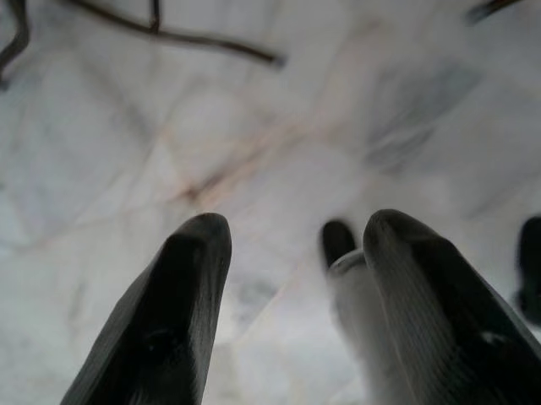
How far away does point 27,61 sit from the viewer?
885 millimetres

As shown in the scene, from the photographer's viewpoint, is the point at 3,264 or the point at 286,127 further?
the point at 3,264

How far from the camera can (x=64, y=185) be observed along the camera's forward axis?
865 millimetres

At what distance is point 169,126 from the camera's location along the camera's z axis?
0.810 meters

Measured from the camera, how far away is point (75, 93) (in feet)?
2.847

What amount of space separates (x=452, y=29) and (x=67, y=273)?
3.661 feet

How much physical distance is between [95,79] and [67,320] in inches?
24.07

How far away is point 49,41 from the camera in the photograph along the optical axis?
2.880 ft

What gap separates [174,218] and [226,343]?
0.296 m

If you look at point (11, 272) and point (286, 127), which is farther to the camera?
point (11, 272)

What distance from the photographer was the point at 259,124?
2.405ft

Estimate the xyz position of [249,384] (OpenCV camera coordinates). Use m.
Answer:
(-0.050, 0.380, 0.725)

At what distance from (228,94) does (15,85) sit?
1.931 feet

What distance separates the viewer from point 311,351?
699 millimetres

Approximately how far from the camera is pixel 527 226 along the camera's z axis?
27.02 inches

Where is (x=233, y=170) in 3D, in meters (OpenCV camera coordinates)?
(-0.085, -0.073, 0.737)

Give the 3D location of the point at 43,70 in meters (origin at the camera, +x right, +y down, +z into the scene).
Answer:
(-0.595, -0.350, 0.879)

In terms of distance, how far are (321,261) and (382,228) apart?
2.010 feet

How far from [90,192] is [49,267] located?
22.2 cm

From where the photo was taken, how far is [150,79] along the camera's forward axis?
838mm
